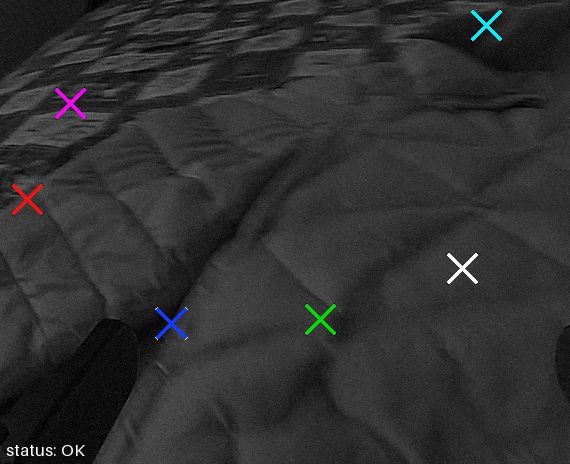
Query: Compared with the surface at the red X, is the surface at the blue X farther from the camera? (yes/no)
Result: no
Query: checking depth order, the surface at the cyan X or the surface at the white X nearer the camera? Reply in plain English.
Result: Weighing the surface at the cyan X against the surface at the white X for camera distance, the nearer is the surface at the white X.
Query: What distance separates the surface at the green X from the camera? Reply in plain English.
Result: From where the picture was taken, the surface at the green X is about 7.5 in away.
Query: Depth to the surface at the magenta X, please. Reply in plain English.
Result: In this image, the depth of the surface at the magenta X is roughly 22.4 in.
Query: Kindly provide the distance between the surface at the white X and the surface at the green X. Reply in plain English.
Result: The actual distance between the surface at the white X and the surface at the green X is close to 2.4 in.
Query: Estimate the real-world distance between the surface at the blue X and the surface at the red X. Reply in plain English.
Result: The surface at the blue X and the surface at the red X are 6.1 in apart.
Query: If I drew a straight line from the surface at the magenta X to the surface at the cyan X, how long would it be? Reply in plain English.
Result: Straight-line distance, the surface at the magenta X to the surface at the cyan X: 18.9 in.
